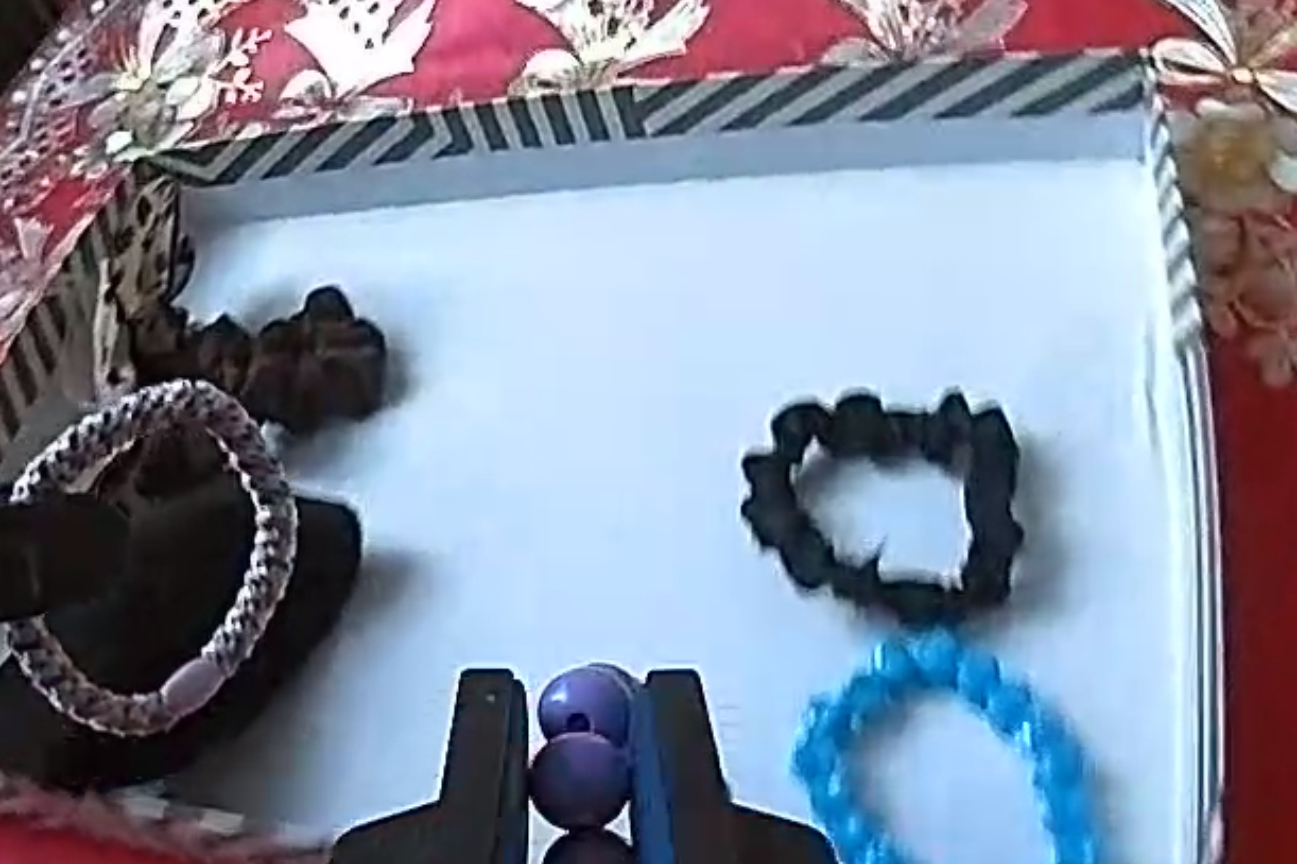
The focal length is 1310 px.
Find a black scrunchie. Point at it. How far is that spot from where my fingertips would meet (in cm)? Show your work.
Where the fingertips would meet: at (557, 742), depth: about 12.9 cm
Black scrunchie: at (966, 442), depth: about 28.4 cm
Ahead = object depth - fingertip depth = 28.4 - 12.9 = 15.5 cm
Right of the fingertips: about 9.3 cm
Down from the fingertips: about -2.3 cm
Straight-line distance = sqrt(ahead^2 + right^2 + down^2) = sqrt(15.5^2 + 9.3^2 + (-2.3)^2) = 18.2 cm
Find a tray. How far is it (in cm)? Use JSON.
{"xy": [601, 287], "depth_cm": 36.7}
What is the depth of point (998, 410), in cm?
28.2
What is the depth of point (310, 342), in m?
0.368
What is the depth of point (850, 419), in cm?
29.8
